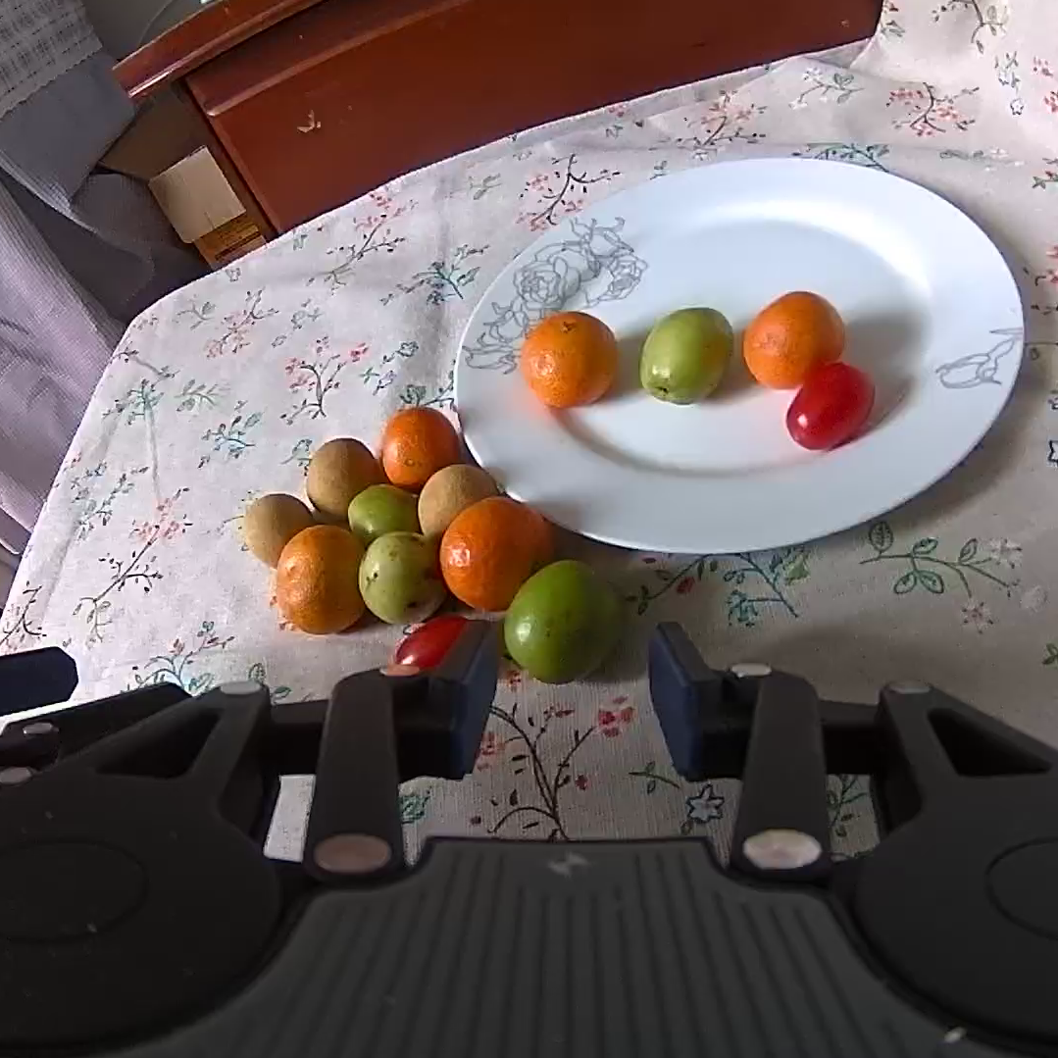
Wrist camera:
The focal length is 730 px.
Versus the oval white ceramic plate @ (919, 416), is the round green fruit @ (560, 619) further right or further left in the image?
Left
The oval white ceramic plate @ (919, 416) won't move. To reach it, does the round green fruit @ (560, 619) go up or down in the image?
Up
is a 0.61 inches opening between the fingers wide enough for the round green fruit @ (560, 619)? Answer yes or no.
No
